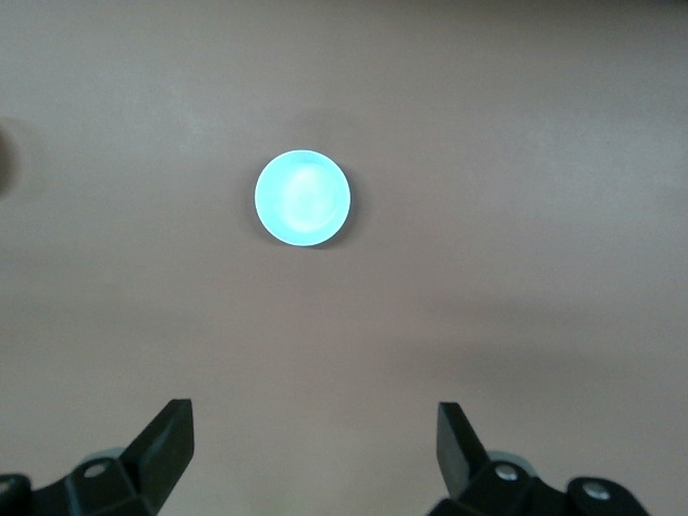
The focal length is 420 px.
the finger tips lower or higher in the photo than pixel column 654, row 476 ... higher
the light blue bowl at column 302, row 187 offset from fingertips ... left 1.7 inches, up 4.3 inches, forward 16.1 inches
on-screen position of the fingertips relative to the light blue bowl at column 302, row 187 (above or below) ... below
